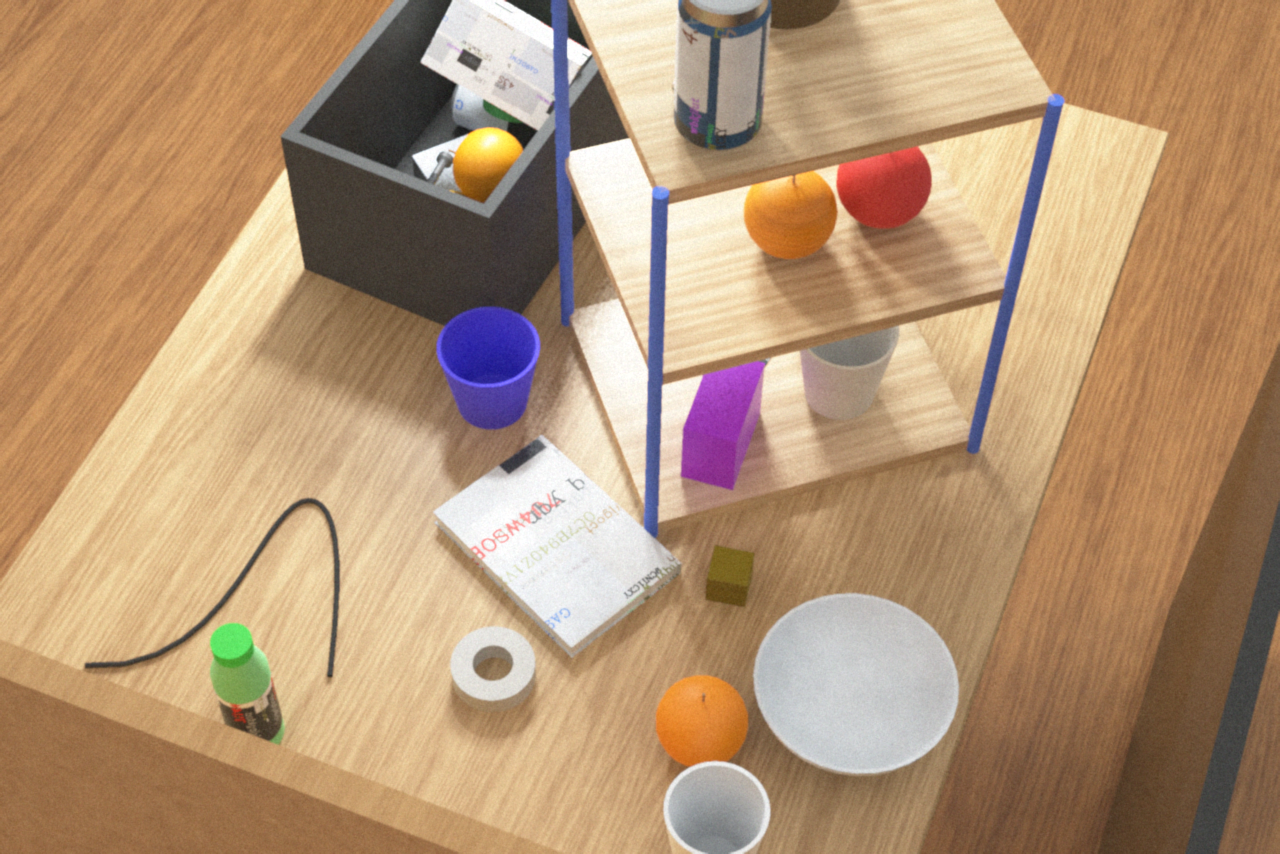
camera to the block @ <722, 424> distance pls
Reply in plain English. Answer: I'd say 1.69 m.
Taking 1 m as the threshold, is point <597, 254> beyond it from the camera? Answer: yep
Of the two, point <962, 141> and the bowl @ <855, 684>, which one is farther back? Reply in plain English. Answer: I'd go with point <962, 141>.
Distance between the block @ <722, 424> and the bowl @ <855, 684> please
Reply in plain English. Answer: About 0.23 m apart.
Depth reading at the cup @ <489, 360>? Reply in plain English. Answer: That's 1.80 m.
Find out if point <349, 638> is farther than 4 m from the camera Answer: nope
Range to point <839, 492>? Reply in plain English. Answer: That's 1.75 m.
